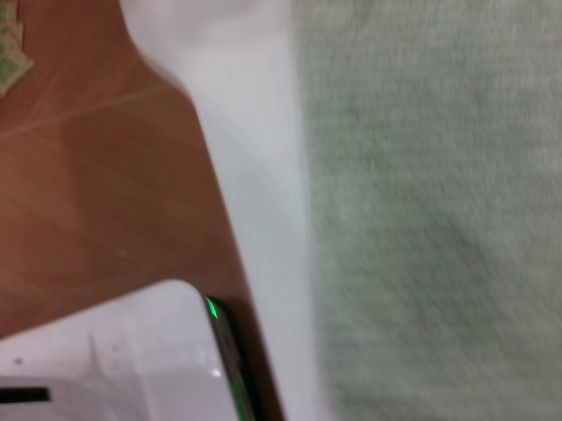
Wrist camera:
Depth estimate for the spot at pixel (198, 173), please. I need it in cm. Roughly 28.6 centimetres from the viewpoint.
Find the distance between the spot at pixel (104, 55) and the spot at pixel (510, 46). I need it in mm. It comes to 229 millimetres.
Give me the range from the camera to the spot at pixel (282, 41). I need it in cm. It's 30.3 centimetres away.
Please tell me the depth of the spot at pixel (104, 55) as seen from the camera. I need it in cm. The depth is 31.0 centimetres.
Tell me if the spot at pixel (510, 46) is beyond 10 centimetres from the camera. yes
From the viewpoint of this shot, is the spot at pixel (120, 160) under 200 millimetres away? no
